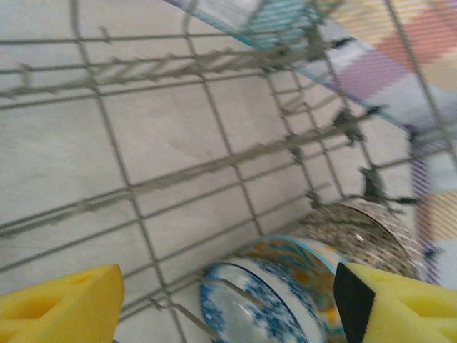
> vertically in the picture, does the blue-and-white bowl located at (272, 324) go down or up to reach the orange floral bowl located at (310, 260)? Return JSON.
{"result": "up"}
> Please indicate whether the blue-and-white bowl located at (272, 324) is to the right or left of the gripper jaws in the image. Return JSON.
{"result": "right"}
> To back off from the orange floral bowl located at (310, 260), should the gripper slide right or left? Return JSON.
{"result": "left"}
